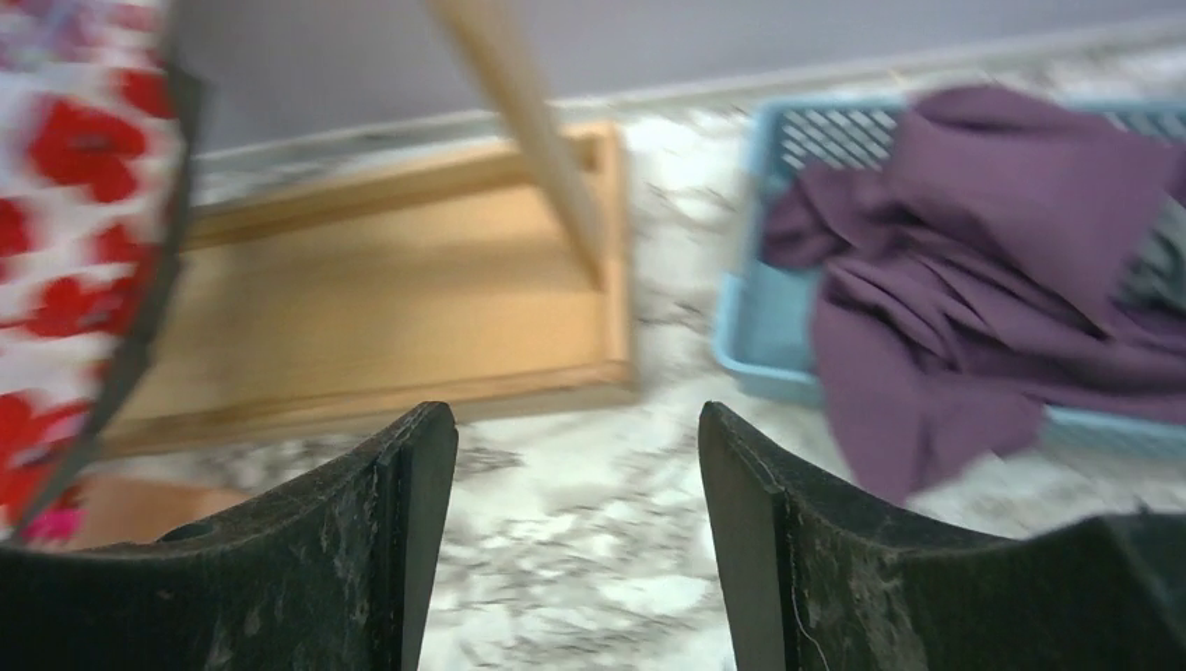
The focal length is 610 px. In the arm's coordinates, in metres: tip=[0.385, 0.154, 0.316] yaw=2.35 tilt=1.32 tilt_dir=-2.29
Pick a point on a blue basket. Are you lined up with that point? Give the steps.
Blue basket: pixel (809, 129)
Spot straight below the gripper: (709, 546)
Gap right in the picture ≈ 0.104 m
Gap up in the picture ≈ 0.285 m
Picture right, in the arm's axes = (cos(yaw), sin(yaw)) = (cos(2.35), sin(2.35)) = (-0.703, 0.711)
Picture up, in the arm's axes = (-sin(yaw), cos(yaw)) = (-0.711, -0.703)
Move = gap right × picture right + gap up × picture up = 0.104 × (-0.703, 0.711) + 0.285 × (-0.711, -0.703) = (-0.276, -0.126) m
Target = tip + move = (0.385, 0.154) + (-0.276, -0.126) = (0.109, 0.028) m
Distance to move = √((-0.276)² + (-0.126)²) = 0.303 m
Lined up (within 0.02 m)? 0.303 ≥ 0.02, so no
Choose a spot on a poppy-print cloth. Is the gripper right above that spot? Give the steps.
Poppy-print cloth: pixel (88, 129)
Spot straight below the gripper: (709, 546)
Gap right in the picture ≈ -0.301 m
Gap up in the picture ≈ 0.206 m
Picture right, in the arm's axes = (cos(yaw), sin(yaw)) = (cos(2.35), sin(2.35)) = (-0.703, 0.711)
Picture up, in the arm's axes = (-sin(yaw), cos(yaw)) = (-0.711, -0.703)
Move = gap right × picture right + gap up × picture up = -0.301 × (-0.703, 0.711) + 0.206 × (-0.711, -0.703) = (0.065, -0.359) m
Target = tip + move = (0.385, 0.154) + (0.065, -0.359) = (0.450, -0.205) m
Distance to move = √(0.065² + (-0.359)²) = 0.365 m
Lined up (within 0.02 m)? 0.365 ≥ 0.02, so no
